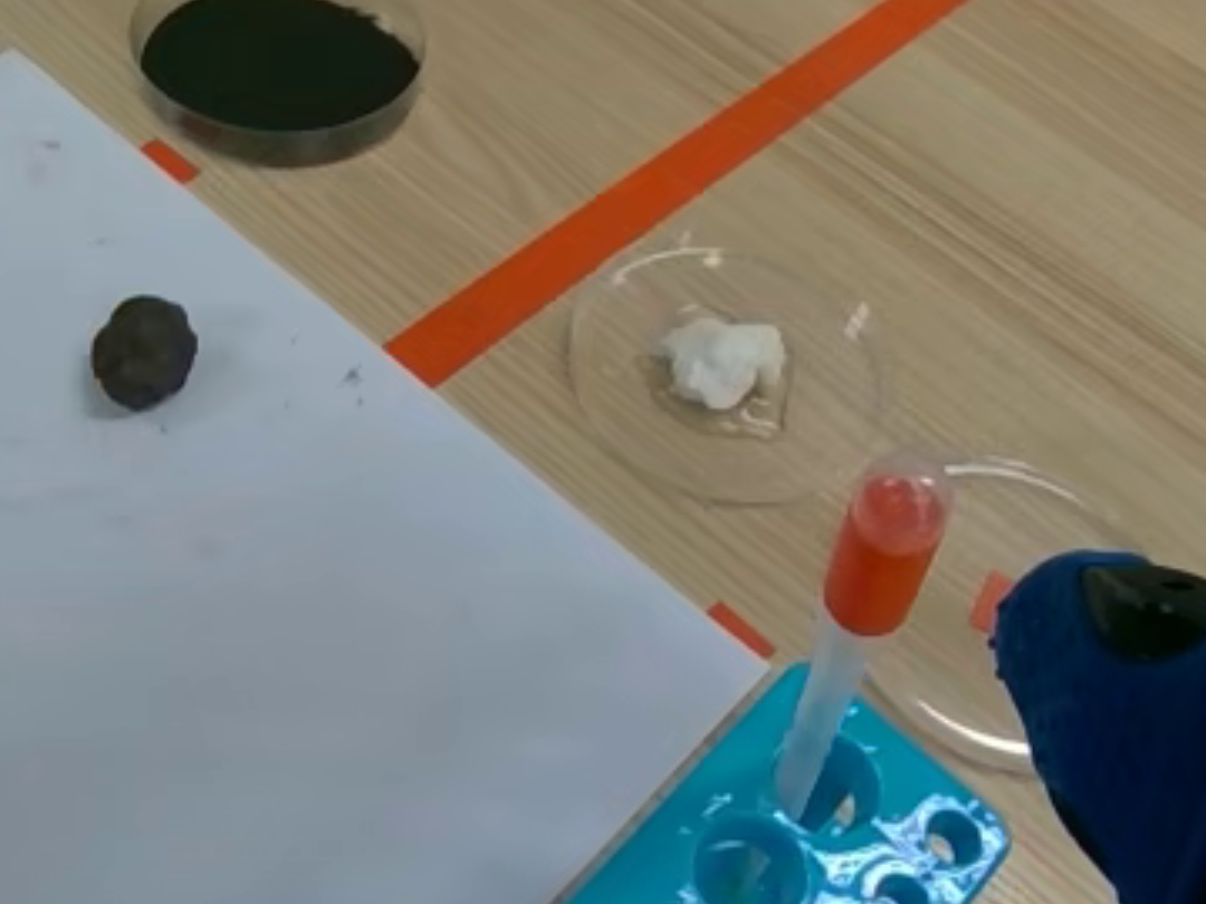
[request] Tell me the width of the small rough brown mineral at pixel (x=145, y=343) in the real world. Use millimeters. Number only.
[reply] 28
